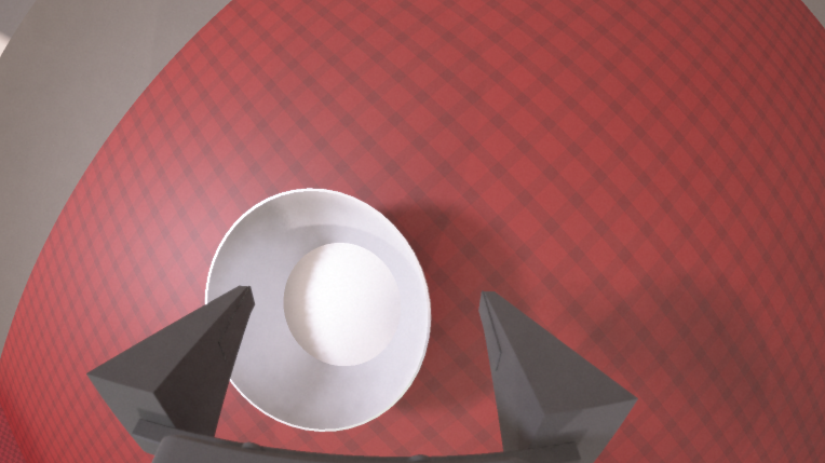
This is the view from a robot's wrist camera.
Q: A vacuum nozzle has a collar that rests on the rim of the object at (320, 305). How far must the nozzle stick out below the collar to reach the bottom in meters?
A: 0.06
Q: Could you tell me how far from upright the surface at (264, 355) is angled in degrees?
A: 25
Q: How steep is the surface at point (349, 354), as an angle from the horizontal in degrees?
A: 0
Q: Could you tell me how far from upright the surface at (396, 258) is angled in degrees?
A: 31
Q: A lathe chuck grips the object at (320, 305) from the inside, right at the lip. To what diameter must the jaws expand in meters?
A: 0.14
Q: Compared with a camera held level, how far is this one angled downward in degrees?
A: 80
